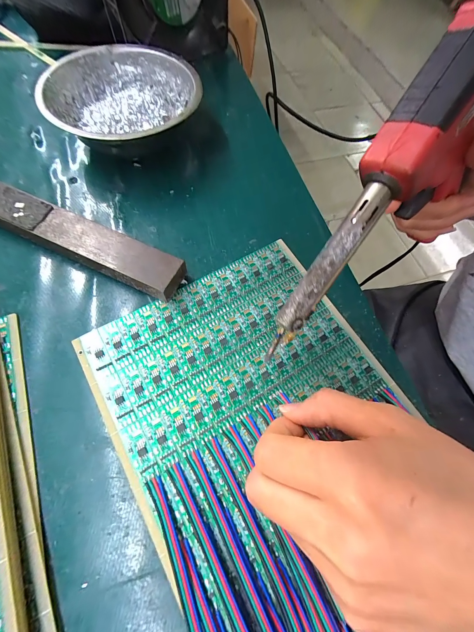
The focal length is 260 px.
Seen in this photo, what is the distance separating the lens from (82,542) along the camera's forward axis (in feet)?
0.438

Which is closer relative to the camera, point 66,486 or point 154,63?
point 66,486

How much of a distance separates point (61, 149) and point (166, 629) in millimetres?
347

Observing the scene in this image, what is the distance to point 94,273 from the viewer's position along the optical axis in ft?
0.627

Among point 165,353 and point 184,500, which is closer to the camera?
point 184,500

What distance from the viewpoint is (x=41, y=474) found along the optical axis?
0.143 metres

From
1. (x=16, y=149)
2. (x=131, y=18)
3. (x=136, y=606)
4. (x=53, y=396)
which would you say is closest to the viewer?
(x=136, y=606)

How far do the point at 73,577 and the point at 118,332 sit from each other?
0.414ft

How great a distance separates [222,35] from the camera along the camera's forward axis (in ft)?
0.990

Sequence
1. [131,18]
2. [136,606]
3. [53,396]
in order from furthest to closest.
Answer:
1. [131,18]
2. [53,396]
3. [136,606]

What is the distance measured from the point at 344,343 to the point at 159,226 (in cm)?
16.7

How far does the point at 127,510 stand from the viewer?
139 mm

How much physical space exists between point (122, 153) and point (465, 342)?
0.338 meters

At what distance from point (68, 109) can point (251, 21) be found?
95.3 centimetres

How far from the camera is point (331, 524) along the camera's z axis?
0.294 feet

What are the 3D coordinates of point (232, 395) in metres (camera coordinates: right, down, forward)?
(-0.003, 0.050, 0.162)

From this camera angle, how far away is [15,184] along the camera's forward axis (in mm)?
222

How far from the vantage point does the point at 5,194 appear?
19.1 cm

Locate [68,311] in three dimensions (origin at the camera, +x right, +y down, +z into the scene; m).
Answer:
(-0.116, -0.003, 0.179)

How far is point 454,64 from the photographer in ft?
0.367

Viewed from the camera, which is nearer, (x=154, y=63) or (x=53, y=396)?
(x=53, y=396)

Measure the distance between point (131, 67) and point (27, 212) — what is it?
183 mm

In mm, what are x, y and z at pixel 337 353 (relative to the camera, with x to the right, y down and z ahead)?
(68, 25, 176)
